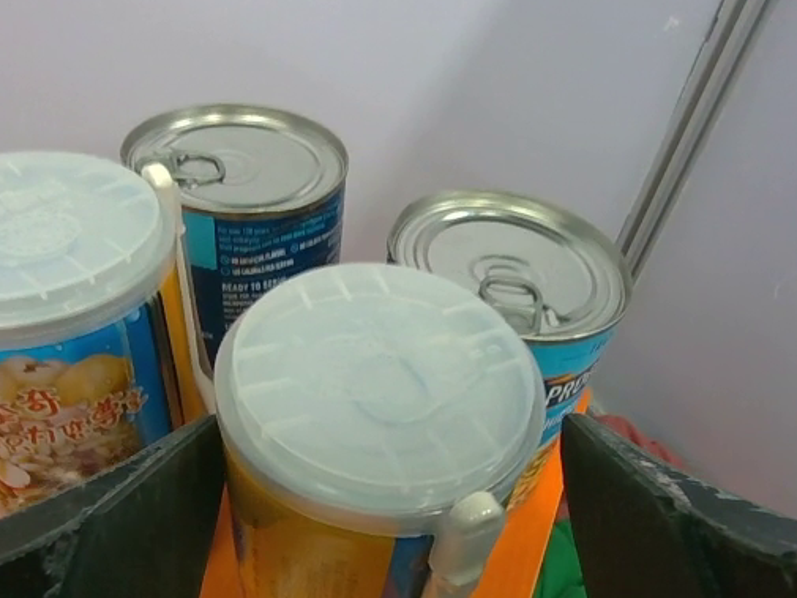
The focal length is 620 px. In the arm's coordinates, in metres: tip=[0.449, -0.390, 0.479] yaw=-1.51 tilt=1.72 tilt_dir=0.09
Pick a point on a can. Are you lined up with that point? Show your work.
Can: at (32, 257)
Where the gripper would land if lowered vertically: (391, 427)
Offset right in the image ~ -0.082 m
Offset up in the image ~ 0.010 m
Image right, in the arm's axes = (cos(yaw), sin(yaw)) = (cos(-1.51), sin(-1.51)) = (0.061, -0.998)
Image up, in the arm's axes = (-sin(yaw), cos(yaw)) = (0.998, 0.061)
Move = offset right * image right + offset up * image up = -0.082 * (0.061, -0.998) + 0.010 * (0.998, 0.061) = (0.005, 0.082) m
Goal = tip + move = (0.449, -0.390) + (0.005, 0.082) = (0.454, -0.308) m
Distance to move = sqrt(0.005**2 + 0.082**2) = 0.082 m
Lined up (within 0.02 m)? 0.082 >= 0.02, so no
